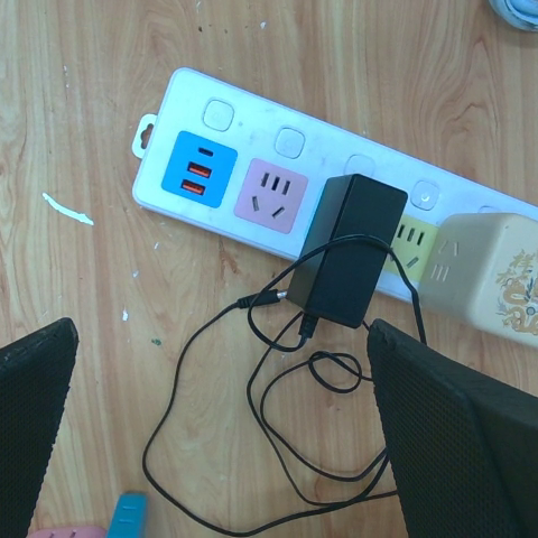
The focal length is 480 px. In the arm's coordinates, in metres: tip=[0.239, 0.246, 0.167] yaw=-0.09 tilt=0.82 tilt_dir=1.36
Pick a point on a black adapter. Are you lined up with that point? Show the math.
Black adapter: at (332, 288)
Going straight down, the gripper lands at: (200, 285)
Gap right in the picture ≈ 0.060 m
Gap up in the picture ≈ 0.004 m
Picture right, in the arm's axes = (cos(yaw), sin(yaw)) = (cos(-0.09), sin(-0.09)) = (0.996, -0.090)
Picture up, in the arm's axes = (-sin(yaw), cos(yaw)) = (0.090, 0.996)
Move = gap right × picture right + gap up × picture up = 0.060 × (0.996, -0.090) + 0.004 × (0.090, 0.996) = (0.060, -0.001) m
New position = tip + move = (0.239, 0.246) + (0.060, -0.001) = (0.299, 0.245) m
Distance to move = √(0.060² + (-0.001)²) = 0.060 m
Lined up (within 0.02 m)? 0.060 ≥ 0.02, so no
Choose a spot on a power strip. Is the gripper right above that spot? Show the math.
Power strip: at (242, 157)
Going straight down, the gripper lands at: (200, 285)
Gap right in the picture ≈ 0.022 m
Gap up in the picture ≈ 0.073 m
Picture right, in the arm's axes = (cos(yaw), sin(yaw)) = (cos(-0.09), sin(-0.09)) = (0.996, -0.090)
Picture up, in the arm's axes = (-sin(yaw), cos(yaw)) = (0.090, 0.996)
Move = gap right × picture right + gap up × picture up = 0.022 × (0.996, -0.090) + 0.073 × (0.090, 0.996) = (0.028, 0.071) m
New position = tip + move = (0.239, 0.246) + (0.028, 0.071) = (0.267, 0.317) m
Distance to move = √(0.028² + 0.071²) = 0.076 m
Lined up (within 0.02 m)? 0.076 ≥ 0.02, so no
